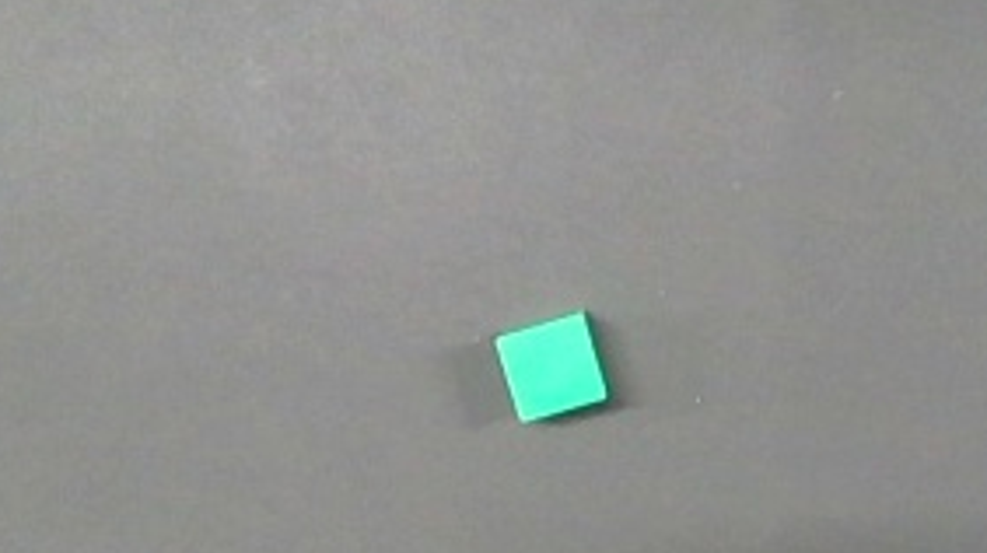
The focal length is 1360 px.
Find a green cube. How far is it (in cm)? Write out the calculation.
Location: (547, 362)
Opposite edges: (539, 322), (564, 410)
Size in pixels = √((564 - 539)² + (410 - 322)²) = 91 px
Physical size ≈ 3.7 cm
Distance from the camera = focal length × physical size / size in pixels = 1360 × 3.7 / 91 = 55.3 cm
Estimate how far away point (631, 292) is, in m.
0.559
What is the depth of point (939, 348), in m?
0.563
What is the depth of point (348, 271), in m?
0.559
